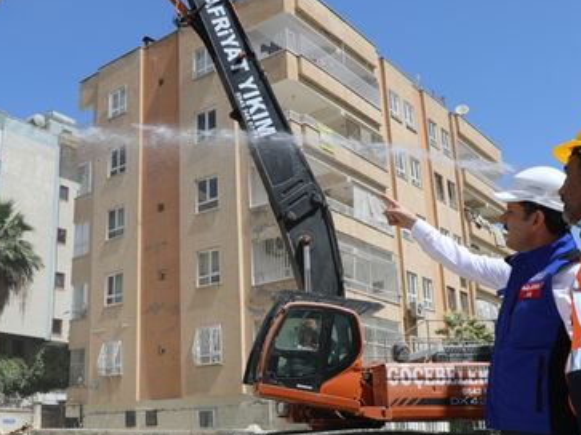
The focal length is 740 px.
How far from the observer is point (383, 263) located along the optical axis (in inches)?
1145

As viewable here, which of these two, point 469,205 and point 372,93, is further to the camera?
point 469,205

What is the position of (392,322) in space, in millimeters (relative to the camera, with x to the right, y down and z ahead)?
(3944, 4083, 29291)

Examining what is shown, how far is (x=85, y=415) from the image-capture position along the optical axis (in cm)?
2920

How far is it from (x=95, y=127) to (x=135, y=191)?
578 centimetres

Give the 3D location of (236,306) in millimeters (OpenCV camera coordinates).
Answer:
(-1925, 3134, 26050)

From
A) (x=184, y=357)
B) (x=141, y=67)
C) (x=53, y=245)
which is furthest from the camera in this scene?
(x=53, y=245)

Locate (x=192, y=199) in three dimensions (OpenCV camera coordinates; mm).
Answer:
(-3785, -715, 28554)

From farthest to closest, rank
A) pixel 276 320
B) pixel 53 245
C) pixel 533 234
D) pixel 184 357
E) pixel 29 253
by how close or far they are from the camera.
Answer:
pixel 53 245
pixel 29 253
pixel 184 357
pixel 276 320
pixel 533 234

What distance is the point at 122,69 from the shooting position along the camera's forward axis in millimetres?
32930

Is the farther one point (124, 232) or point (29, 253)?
point (29, 253)

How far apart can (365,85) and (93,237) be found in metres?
13.5

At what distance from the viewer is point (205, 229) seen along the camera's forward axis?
91.2 feet

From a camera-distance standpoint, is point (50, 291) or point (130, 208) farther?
point (50, 291)

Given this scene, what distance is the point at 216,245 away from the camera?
27267 millimetres

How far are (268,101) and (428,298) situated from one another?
23757 mm

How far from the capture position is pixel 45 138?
4785 centimetres

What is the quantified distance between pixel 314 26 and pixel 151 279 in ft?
39.3

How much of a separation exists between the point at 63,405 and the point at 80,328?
965 centimetres

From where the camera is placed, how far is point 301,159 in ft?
34.6

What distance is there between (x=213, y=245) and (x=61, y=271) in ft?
72.2

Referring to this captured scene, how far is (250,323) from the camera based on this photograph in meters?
25.9

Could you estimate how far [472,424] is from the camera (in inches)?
565
